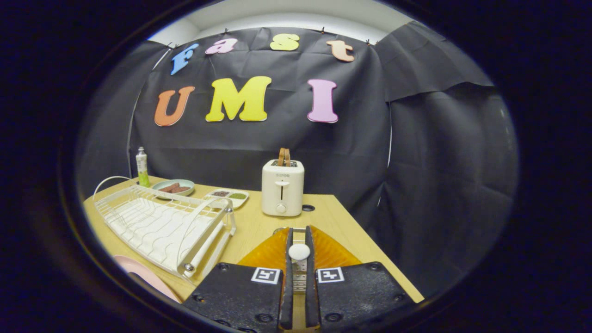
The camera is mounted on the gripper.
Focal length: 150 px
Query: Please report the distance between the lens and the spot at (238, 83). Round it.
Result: 0.64 metres.
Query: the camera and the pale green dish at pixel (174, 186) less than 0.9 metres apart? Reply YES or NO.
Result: YES.
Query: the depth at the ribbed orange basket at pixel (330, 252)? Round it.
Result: 0.09 metres.
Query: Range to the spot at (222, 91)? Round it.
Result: 0.64 metres.
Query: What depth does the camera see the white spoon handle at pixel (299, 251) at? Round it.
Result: 0.09 metres.
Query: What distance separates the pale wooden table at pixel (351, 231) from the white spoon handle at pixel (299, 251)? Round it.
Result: 0.31 metres.
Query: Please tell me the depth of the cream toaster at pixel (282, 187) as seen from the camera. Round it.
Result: 0.39 metres.
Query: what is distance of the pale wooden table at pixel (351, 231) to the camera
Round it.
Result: 0.35 metres.
